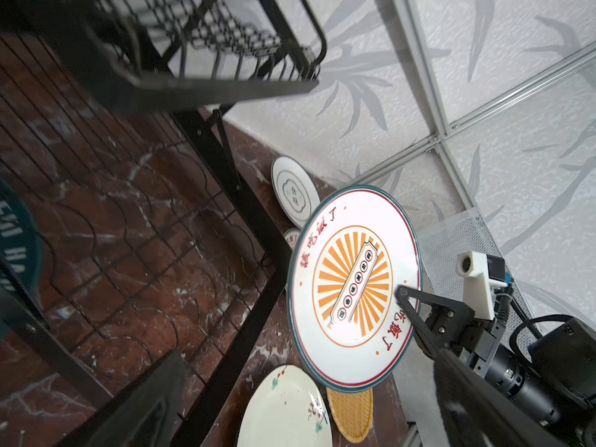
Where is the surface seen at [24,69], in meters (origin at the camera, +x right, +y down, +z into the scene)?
(-0.304, -0.161, 0.293)

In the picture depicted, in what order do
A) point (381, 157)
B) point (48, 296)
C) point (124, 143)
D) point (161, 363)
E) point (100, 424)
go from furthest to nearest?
1. point (381, 157)
2. point (124, 143)
3. point (48, 296)
4. point (161, 363)
5. point (100, 424)

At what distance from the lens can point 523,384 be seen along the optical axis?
0.265 m

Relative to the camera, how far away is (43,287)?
0.785 ft

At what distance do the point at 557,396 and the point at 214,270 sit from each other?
1.462 ft

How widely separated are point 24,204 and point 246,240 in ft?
0.896

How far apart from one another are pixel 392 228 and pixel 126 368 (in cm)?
31.9

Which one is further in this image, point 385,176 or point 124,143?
point 385,176

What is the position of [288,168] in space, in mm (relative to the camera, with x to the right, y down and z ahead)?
(-22, -136, 661)

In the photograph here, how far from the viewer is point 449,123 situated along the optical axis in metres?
0.766

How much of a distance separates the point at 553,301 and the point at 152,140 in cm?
91.6

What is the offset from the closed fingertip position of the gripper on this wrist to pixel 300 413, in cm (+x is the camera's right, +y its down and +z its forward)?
(0.1, 23.6, 30.8)

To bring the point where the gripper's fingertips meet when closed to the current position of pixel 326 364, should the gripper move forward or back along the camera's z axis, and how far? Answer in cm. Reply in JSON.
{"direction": "forward", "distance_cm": 14.1}

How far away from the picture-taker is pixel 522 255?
634 mm

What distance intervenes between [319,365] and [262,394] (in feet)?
0.586

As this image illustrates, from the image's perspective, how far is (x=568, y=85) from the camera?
24.85 inches

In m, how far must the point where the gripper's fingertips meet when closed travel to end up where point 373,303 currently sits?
0.217

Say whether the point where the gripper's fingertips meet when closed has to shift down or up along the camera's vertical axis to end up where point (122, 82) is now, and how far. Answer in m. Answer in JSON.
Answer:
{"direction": "up", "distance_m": 0.093}

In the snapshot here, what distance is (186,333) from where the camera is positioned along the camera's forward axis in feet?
1.052

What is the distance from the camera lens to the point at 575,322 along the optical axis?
9.76 inches

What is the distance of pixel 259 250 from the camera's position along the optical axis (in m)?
0.477

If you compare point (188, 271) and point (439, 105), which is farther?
point (439, 105)

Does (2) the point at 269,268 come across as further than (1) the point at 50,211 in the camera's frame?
Yes

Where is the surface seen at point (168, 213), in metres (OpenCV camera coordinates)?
(-0.182, -0.013, 0.362)

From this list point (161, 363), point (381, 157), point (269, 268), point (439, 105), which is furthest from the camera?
point (381, 157)

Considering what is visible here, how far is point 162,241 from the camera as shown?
0.341m

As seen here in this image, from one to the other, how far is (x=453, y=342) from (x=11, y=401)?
0.404 m
